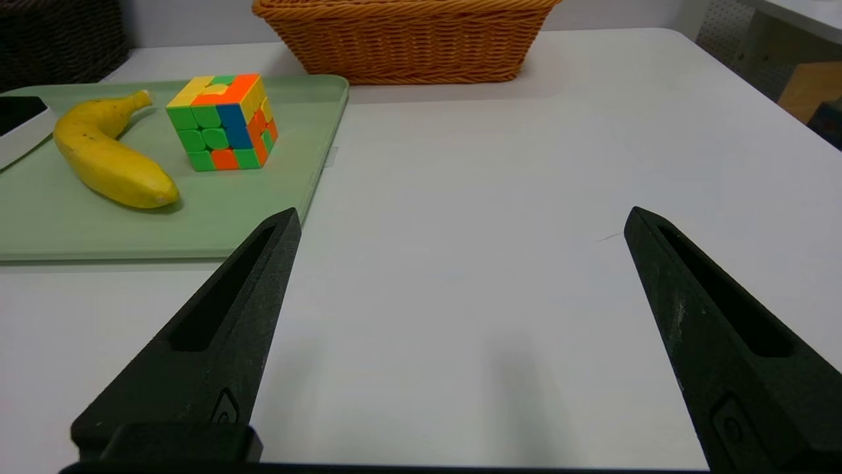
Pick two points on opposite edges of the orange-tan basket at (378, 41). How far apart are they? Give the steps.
Physical size ≈ 24.1 cm
Opposite edges: (285, 42), (532, 42)
Size in pixels = 532 − 285 = 247 px
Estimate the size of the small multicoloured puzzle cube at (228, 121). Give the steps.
Physical size ≈ 7.4 cm
Opposite edges: (174, 125), (274, 119)
Size in pixels = √((274 − 174)² + (125 − 119)²) = 100 px
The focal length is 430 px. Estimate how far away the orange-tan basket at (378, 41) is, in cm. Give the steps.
Distance from the camera = focal length × physical size ÷ size in pixels = 430 × 24.1 ÷ 247 = 42.0 cm
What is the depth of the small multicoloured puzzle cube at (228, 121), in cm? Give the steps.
Distance from the camera = focal length × physical size ÷ size in pixels = 430 × 7.4 ÷ 100 = 31.8 cm
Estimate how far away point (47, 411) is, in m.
0.194
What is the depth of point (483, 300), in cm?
23.2
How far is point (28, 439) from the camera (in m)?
0.185
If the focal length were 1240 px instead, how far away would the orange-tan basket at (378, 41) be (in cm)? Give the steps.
Distance from the camera = focal length × physical size ÷ size in pixels = 1240 × 24.1 ÷ 247 = 121.0 cm
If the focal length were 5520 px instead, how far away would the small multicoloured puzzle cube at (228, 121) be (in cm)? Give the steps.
Distance from the camera = focal length × physical size ÷ size in pixels = 5520 × 7.4 ÷ 100 = 408.5 cm
